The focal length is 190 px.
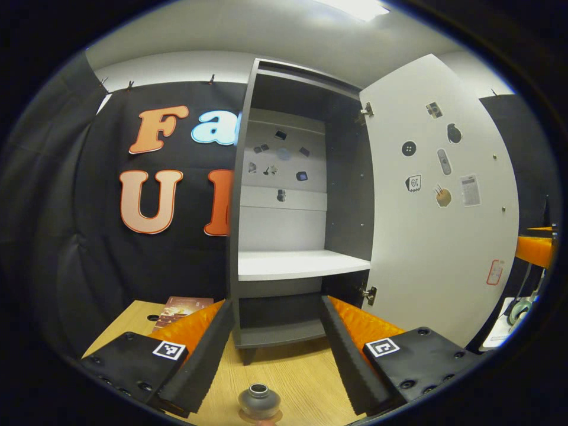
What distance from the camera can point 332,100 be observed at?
52.5 cm

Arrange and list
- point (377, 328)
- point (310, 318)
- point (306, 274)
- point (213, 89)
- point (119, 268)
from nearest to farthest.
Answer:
1. point (377, 328)
2. point (306, 274)
3. point (310, 318)
4. point (119, 268)
5. point (213, 89)

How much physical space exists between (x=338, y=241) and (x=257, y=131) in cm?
53.1

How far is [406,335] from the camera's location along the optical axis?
0.063 m

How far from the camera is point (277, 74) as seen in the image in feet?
1.312

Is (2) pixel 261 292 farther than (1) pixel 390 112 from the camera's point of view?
Yes

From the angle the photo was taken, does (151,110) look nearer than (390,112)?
No

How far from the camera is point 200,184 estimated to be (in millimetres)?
723

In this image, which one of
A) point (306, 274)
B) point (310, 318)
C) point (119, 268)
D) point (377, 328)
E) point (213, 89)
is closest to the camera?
point (377, 328)

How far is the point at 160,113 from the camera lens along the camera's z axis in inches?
26.15

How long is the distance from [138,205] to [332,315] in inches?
32.82

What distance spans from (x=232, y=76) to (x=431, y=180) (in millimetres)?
1167

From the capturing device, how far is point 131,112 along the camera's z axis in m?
0.600

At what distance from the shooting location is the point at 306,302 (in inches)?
23.20

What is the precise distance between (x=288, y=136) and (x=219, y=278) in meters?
0.719

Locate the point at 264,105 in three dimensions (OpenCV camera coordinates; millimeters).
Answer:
(-67, -467, 614)

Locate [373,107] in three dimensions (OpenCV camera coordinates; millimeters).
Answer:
(272, -353, 436)

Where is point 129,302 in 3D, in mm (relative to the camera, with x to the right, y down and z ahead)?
(-720, 480, 573)

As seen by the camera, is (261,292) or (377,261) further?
(261,292)

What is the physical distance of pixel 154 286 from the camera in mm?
628

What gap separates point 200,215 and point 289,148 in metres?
0.463

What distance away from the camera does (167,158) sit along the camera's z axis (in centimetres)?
68.0

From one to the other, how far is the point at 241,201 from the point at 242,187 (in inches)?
2.02
